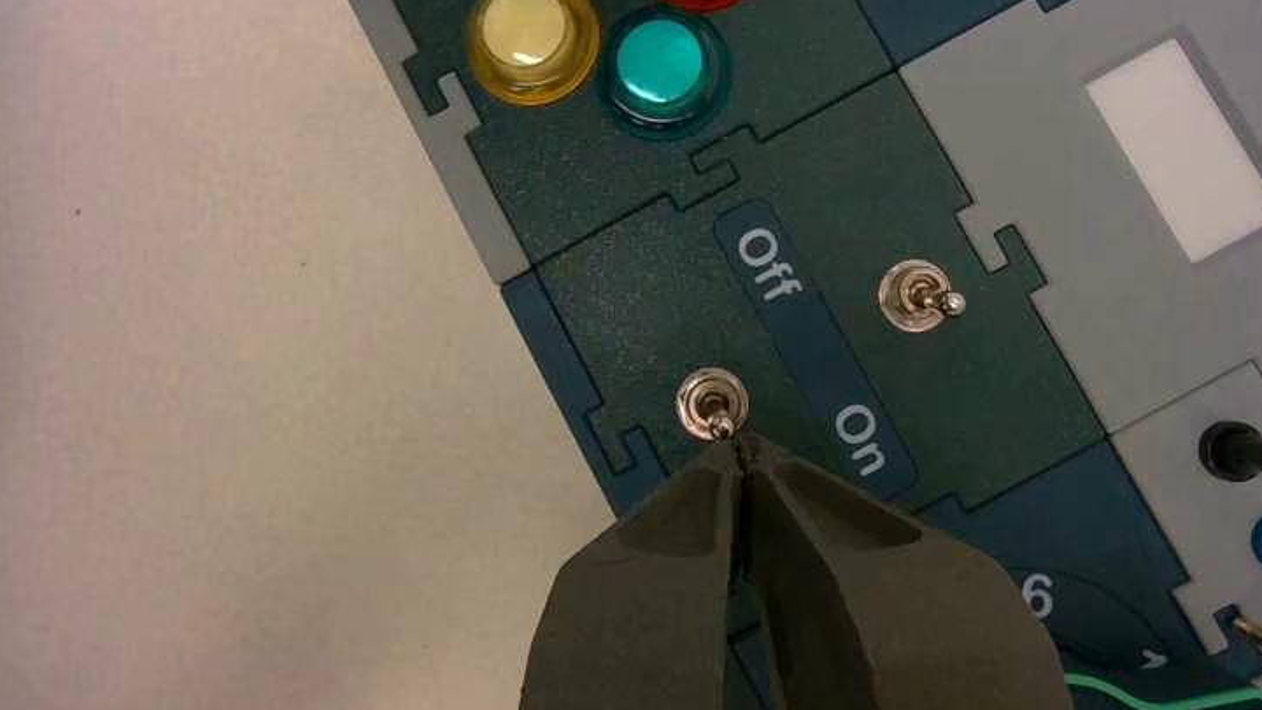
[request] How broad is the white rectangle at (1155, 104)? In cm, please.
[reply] 2.4 cm
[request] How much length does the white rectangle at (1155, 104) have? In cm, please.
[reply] 4.8 cm
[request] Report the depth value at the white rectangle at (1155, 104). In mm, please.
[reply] 173 mm
